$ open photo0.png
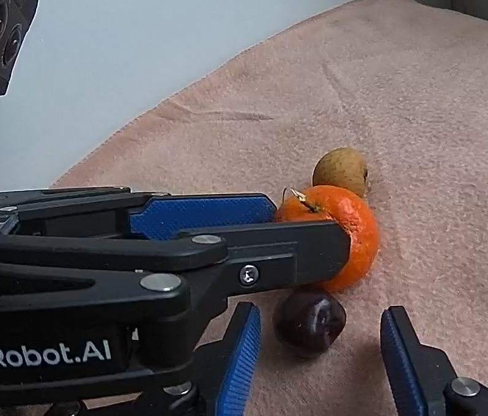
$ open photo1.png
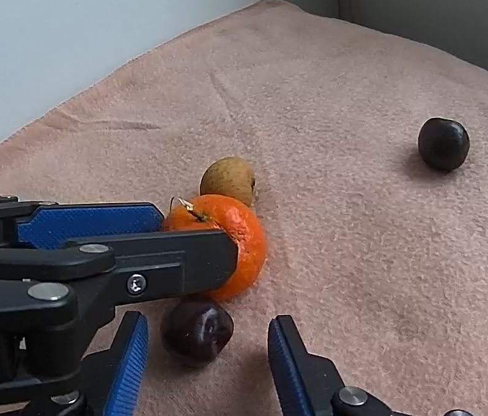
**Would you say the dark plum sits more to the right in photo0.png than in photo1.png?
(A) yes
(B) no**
A

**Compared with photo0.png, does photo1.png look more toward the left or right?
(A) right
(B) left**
A

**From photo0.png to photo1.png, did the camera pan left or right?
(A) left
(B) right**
B

